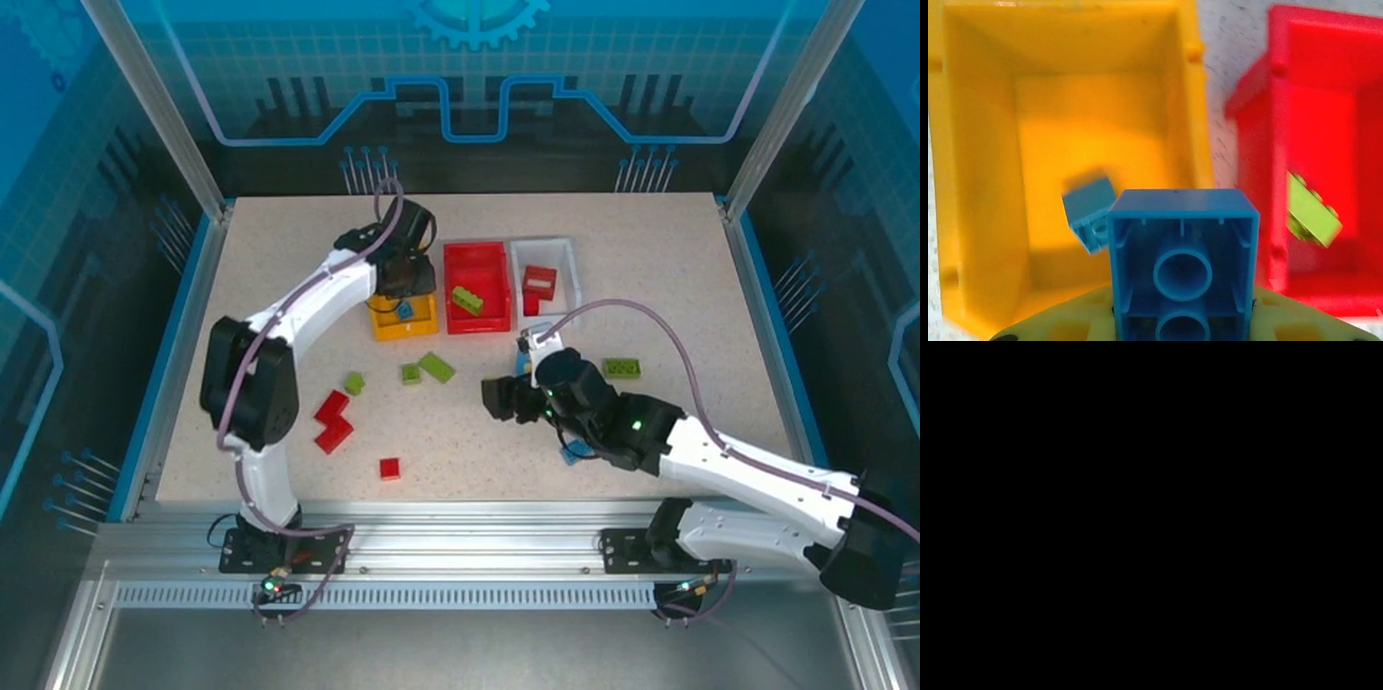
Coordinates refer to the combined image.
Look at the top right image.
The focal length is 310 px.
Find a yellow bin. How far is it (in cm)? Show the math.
Pixel: (973, 158)
Edges: (934, 171), (1209, 151)
Apparent size = sqrt((1209 - 934)^2 + (171 - 151)^2) = 276 px
Actual size: about 11.7 cm
Distance from the camera = focal length * actual size / apparent size = 310 * 11.7 / 276 = 13.1 cm
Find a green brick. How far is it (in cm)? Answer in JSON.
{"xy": [1310, 213], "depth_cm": 19.9}
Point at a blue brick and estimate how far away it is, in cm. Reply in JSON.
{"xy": [1182, 269], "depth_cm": 7.8}
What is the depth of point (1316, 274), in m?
0.231
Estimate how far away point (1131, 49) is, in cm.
17.7
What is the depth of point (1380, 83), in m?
0.217
